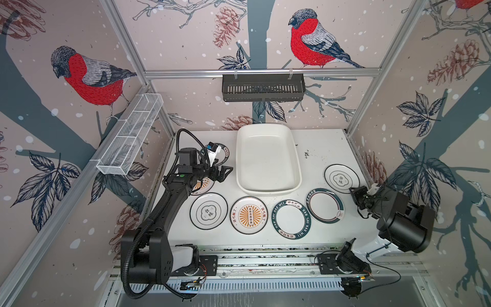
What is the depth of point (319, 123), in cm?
122.6
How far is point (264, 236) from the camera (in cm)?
82.9
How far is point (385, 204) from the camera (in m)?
0.62
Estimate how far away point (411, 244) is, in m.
0.45
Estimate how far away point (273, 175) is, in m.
1.00
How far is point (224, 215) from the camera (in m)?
0.87
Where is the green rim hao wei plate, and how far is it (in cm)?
(291, 219), 86.4 cm
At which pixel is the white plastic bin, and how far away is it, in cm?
(268, 164), 105.8 cm
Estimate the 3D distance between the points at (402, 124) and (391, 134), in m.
0.09
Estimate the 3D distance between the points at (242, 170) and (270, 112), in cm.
41.3
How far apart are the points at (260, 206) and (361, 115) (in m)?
0.83
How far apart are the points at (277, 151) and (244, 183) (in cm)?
29.4
